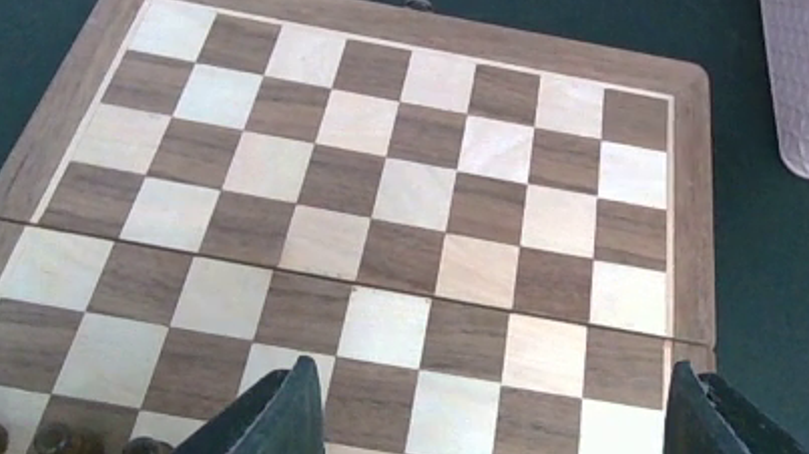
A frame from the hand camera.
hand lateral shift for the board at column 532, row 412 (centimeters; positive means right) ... 1.2
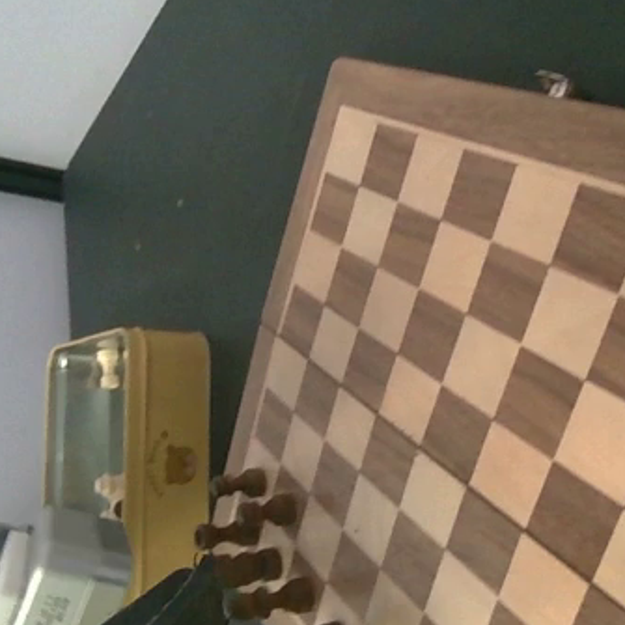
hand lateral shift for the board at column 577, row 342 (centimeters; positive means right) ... 4.9
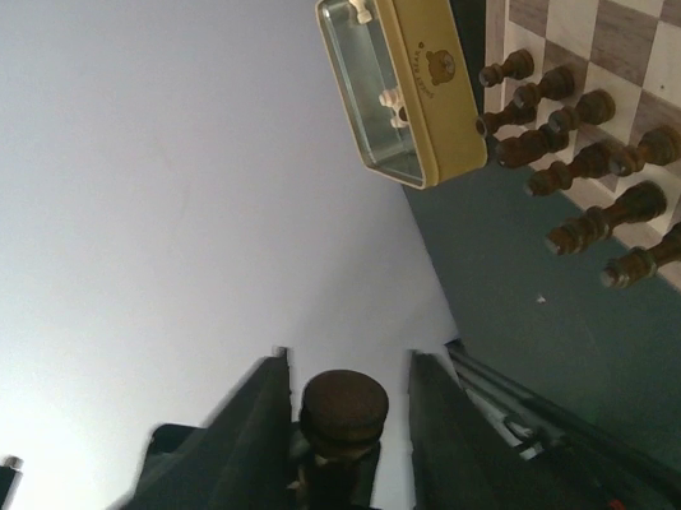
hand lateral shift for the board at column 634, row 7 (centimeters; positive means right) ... 11.3
